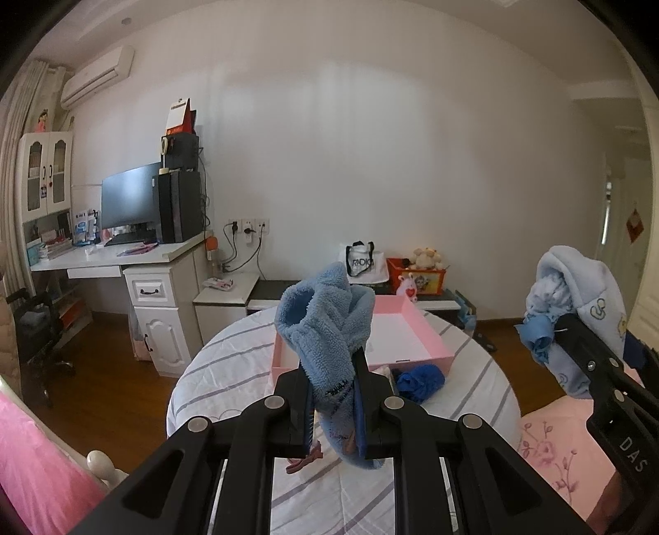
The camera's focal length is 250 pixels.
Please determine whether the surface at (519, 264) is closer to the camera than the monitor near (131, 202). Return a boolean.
False
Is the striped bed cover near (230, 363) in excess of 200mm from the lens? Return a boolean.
True
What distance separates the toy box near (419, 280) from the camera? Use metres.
1.727
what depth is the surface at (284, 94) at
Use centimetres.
141.9
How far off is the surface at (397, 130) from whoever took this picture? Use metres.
1.597
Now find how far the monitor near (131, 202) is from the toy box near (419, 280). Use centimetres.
221.8
